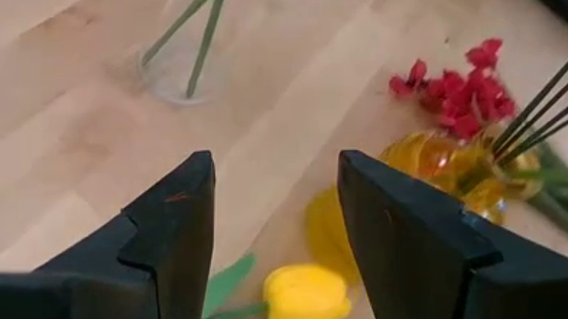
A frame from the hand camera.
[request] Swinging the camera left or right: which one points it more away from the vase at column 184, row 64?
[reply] Right
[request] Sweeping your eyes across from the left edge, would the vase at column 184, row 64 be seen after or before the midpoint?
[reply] Before
